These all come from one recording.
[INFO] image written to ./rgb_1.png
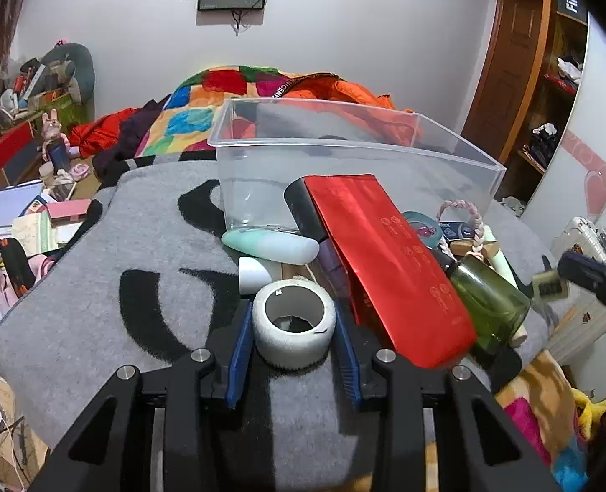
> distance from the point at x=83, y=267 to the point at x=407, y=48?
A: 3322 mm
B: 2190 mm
B
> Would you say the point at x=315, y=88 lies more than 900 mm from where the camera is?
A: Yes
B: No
B
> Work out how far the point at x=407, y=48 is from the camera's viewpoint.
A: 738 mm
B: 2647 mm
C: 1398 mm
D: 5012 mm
C
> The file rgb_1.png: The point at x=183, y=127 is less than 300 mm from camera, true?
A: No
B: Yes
A
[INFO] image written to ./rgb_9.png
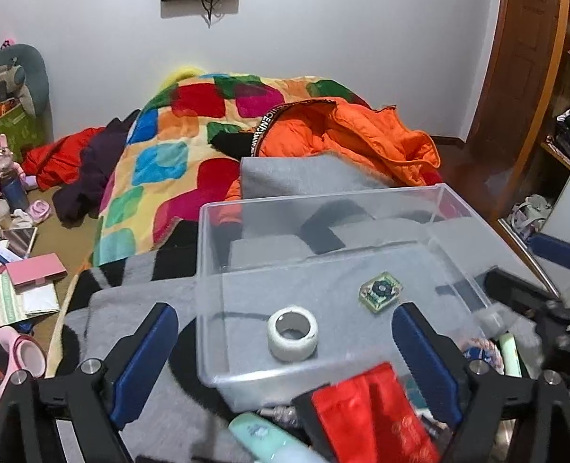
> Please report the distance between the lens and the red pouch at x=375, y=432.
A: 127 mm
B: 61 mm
A
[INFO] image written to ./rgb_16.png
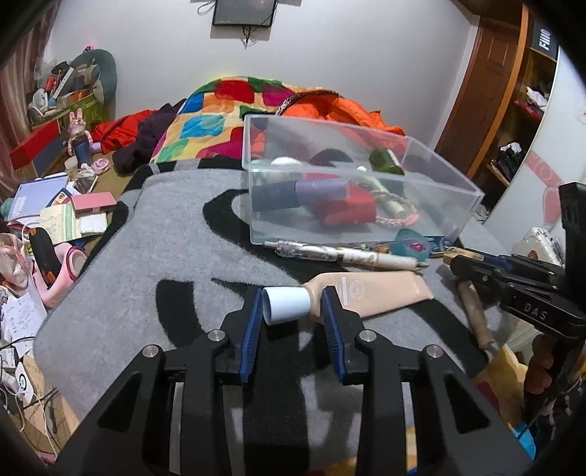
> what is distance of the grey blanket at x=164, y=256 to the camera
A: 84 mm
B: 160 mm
B
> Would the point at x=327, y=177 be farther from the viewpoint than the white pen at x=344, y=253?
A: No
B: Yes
A
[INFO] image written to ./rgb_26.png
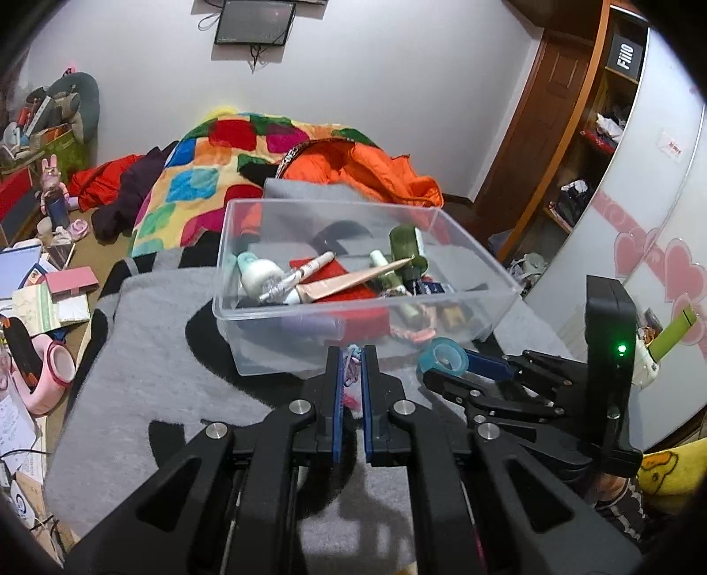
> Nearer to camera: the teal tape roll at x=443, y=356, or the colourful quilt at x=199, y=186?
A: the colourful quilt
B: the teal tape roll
B
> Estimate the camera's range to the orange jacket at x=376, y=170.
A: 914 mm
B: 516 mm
B
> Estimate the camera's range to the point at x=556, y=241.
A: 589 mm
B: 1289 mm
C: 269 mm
B
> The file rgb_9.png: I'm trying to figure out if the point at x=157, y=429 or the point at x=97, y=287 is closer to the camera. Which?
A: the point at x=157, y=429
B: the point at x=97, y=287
A
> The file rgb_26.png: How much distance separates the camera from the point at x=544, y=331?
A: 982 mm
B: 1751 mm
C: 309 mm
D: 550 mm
C
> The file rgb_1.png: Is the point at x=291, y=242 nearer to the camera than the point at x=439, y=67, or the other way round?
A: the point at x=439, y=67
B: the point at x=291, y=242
B
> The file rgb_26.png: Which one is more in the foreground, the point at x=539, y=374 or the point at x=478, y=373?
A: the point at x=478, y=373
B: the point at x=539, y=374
B
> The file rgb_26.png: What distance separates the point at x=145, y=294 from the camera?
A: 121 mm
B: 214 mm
B
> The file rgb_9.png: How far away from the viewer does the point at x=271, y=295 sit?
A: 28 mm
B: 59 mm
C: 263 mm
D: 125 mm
C
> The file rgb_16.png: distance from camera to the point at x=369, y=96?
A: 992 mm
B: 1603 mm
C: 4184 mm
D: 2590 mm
B
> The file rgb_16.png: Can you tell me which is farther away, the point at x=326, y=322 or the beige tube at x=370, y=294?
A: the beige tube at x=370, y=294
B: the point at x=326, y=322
A
